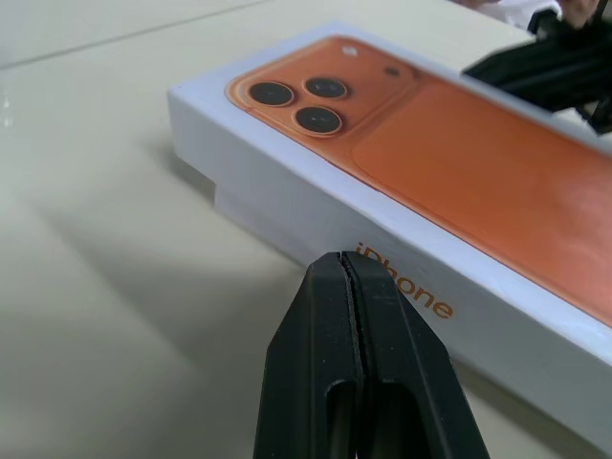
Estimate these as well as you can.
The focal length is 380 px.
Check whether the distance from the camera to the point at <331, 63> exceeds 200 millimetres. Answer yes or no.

no

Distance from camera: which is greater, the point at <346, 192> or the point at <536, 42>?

point at <536, 42>

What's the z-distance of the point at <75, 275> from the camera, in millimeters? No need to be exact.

113

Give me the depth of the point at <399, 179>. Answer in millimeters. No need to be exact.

101

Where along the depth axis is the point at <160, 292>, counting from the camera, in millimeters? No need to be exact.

115

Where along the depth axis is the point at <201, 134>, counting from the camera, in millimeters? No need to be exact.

111

